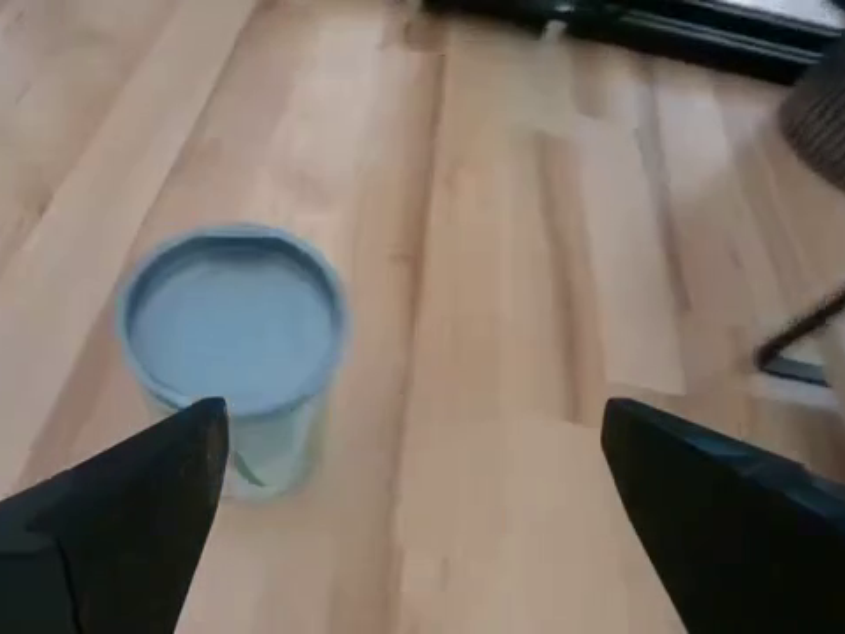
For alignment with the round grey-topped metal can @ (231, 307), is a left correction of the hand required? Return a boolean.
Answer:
true
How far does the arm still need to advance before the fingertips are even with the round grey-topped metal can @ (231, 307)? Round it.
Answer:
roughly 0.06 metres
